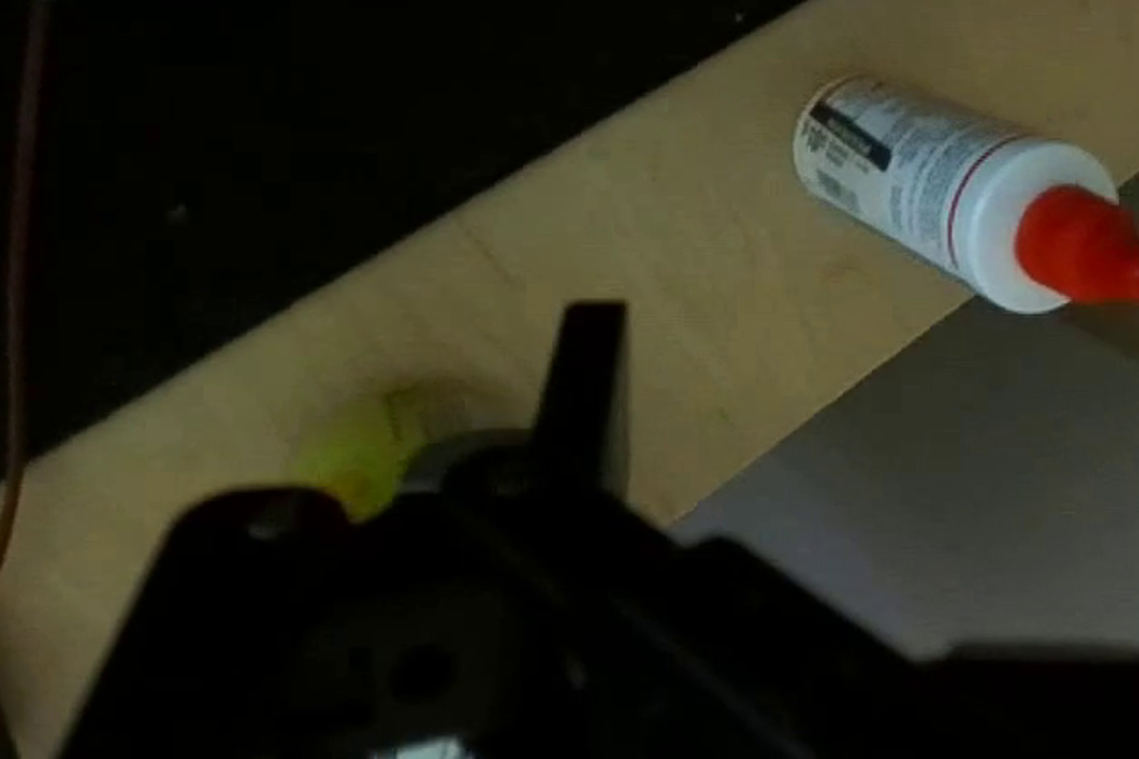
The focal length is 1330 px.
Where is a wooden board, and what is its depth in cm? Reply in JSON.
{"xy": [1034, 11], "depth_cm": 40.7}
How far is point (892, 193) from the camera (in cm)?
33.0
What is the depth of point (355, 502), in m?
0.338
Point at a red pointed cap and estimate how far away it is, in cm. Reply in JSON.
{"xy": [1083, 253], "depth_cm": 28.2}
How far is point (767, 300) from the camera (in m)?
0.399
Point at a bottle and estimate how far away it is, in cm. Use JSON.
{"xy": [985, 193], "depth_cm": 29.5}
